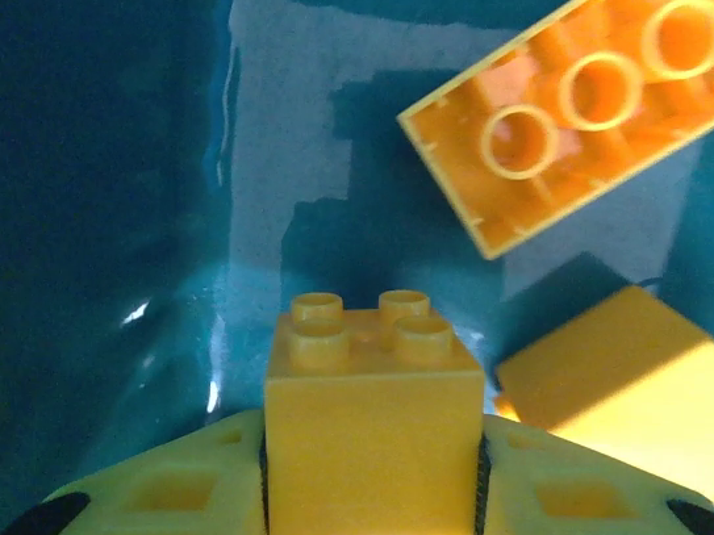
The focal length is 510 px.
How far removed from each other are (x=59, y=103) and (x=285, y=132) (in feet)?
0.151

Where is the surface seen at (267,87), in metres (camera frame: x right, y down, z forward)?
(-0.020, -0.040, 0.112)

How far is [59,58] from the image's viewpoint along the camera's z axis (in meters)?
0.079

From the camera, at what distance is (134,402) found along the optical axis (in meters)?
0.122

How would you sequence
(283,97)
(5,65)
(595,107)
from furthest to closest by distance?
1. (283,97)
2. (595,107)
3. (5,65)

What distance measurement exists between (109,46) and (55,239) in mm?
35

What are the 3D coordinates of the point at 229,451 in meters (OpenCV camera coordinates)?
(-0.019, 0.027, 0.075)

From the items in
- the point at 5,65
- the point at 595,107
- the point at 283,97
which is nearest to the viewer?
the point at 5,65

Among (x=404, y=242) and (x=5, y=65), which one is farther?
(x=404, y=242)

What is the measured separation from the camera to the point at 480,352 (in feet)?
0.412

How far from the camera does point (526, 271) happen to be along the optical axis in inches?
4.72

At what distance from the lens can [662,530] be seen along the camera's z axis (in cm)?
5.5

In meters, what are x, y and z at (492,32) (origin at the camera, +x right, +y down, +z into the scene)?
(0.029, -0.050, 0.106)

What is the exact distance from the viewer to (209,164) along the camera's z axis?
11.7 centimetres

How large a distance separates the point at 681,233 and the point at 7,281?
5.22 inches

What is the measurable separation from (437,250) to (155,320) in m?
0.069

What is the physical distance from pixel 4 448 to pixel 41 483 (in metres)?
0.015

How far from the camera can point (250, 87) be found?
0.368ft

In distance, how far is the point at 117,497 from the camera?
0.063 meters

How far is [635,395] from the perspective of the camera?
0.303ft

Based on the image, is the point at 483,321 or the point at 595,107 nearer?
the point at 595,107

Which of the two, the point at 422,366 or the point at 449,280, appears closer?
the point at 422,366

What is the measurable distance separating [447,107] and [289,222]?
0.046 meters
